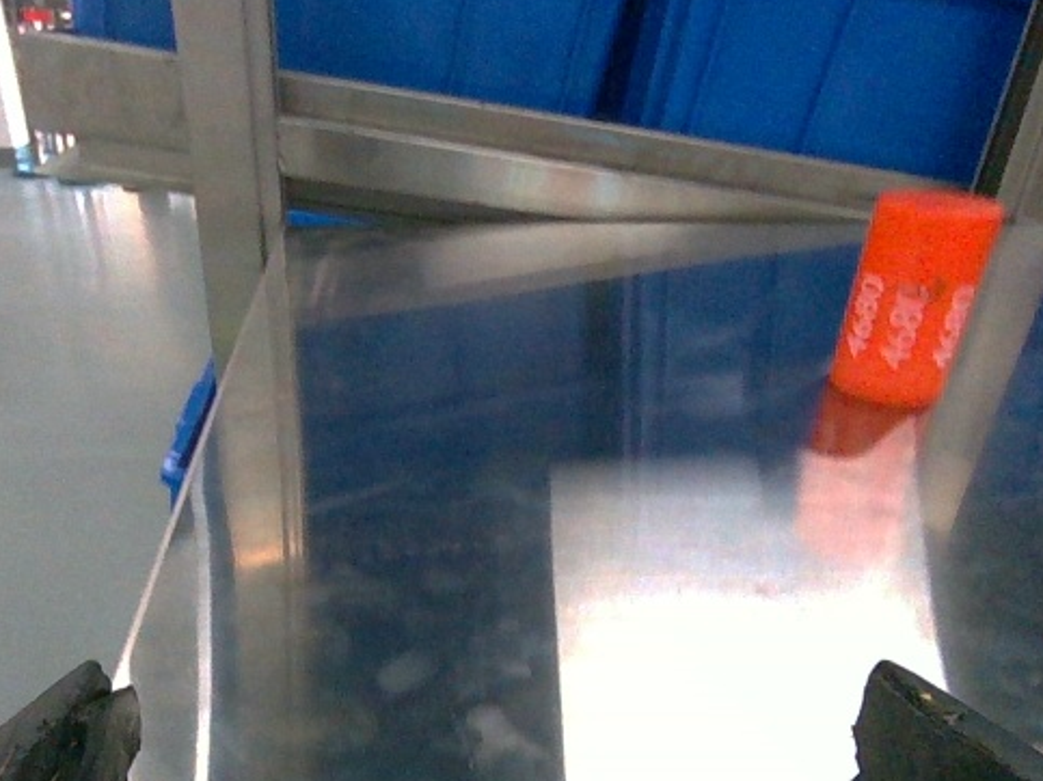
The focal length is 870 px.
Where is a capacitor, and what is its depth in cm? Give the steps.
Position in the image: (910, 300)
Edges: (853, 279), (968, 313)
Size in pixels = √((968 − 853)² + (313 − 279)²) = 120 px
Real size ≈ 4.8 cm
Depth = focal length × real size / size in pixels = 870 × 4.8 / 120 = 34.8 cm
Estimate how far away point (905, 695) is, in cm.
9.1
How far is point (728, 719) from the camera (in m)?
0.218
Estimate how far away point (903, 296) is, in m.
0.363
